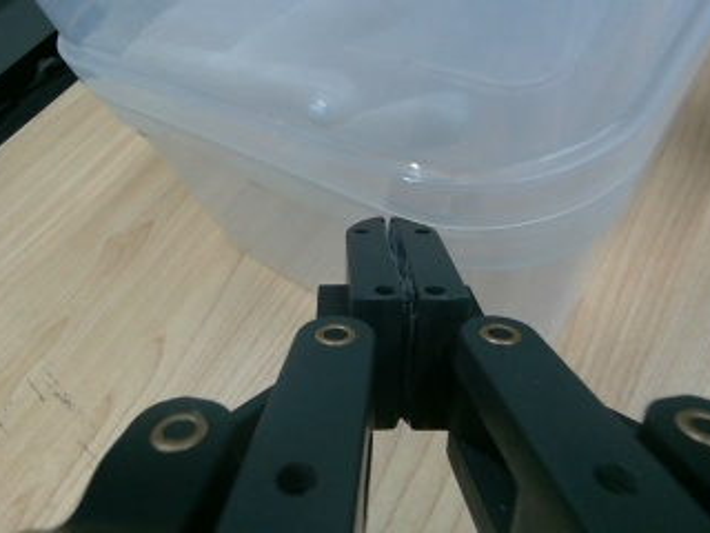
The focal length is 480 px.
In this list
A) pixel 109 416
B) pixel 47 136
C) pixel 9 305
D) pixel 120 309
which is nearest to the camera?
pixel 109 416

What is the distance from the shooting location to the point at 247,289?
22.8 centimetres

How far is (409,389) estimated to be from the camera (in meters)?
0.089

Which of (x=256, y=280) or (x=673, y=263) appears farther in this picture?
(x=256, y=280)

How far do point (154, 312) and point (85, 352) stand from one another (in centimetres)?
3.8

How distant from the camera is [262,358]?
0.679 ft

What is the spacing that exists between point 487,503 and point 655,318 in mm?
143

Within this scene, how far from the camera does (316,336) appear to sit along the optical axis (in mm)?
77

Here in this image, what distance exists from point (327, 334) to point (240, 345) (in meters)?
0.143

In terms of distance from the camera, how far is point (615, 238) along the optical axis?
20.0cm

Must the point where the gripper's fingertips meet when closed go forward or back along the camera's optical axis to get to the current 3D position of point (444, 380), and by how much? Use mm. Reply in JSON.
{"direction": "back", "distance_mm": 25}

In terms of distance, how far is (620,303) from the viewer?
0.607 ft

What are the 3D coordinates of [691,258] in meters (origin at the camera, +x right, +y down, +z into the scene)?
(0.132, -0.003, 0.188)

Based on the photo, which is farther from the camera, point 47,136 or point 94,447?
point 47,136

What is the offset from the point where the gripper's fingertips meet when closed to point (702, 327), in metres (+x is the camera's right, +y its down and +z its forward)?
(0.116, 0.016, 0.061)

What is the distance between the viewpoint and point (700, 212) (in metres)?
0.198

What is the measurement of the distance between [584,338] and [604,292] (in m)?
0.022

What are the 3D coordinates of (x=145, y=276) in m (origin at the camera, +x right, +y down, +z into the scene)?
(-0.109, 0.005, 0.248)

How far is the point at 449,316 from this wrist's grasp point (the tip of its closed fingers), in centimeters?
2.8

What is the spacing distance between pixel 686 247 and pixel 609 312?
1.70 inches

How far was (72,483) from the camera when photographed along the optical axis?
0.644ft

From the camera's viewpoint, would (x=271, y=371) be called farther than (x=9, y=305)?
No

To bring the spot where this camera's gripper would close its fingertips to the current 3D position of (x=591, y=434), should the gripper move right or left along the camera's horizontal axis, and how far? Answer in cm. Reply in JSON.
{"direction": "right", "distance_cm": 1.8}

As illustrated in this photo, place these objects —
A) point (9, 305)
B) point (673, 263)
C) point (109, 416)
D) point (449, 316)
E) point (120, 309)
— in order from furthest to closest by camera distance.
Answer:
point (9, 305) > point (120, 309) > point (109, 416) > point (673, 263) > point (449, 316)

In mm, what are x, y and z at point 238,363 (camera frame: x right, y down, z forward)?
(-51, 42, 208)

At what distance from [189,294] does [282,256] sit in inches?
2.23

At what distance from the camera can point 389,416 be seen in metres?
0.090
